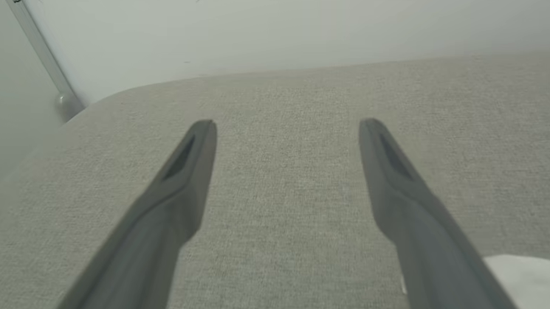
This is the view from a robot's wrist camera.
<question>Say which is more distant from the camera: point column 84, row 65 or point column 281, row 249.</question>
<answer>point column 84, row 65</answer>
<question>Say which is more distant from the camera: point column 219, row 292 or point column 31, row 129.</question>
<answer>point column 31, row 129</answer>
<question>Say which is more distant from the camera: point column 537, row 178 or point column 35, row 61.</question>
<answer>point column 35, row 61</answer>
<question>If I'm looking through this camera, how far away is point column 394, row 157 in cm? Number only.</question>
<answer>8.8</answer>
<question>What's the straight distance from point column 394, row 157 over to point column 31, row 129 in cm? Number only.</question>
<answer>77.4</answer>
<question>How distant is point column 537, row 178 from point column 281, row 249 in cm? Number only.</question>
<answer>16.1</answer>
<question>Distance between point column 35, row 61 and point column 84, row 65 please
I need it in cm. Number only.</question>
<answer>8.2</answer>
